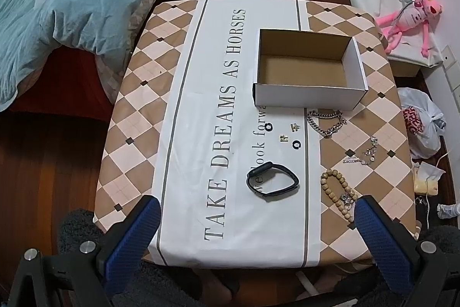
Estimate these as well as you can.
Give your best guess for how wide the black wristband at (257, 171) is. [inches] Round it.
3 in

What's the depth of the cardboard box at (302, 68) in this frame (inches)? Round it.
About 17 in from the camera.

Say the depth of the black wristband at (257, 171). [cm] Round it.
Estimated at 34 cm.

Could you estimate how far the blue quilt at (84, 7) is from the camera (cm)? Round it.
37 cm.

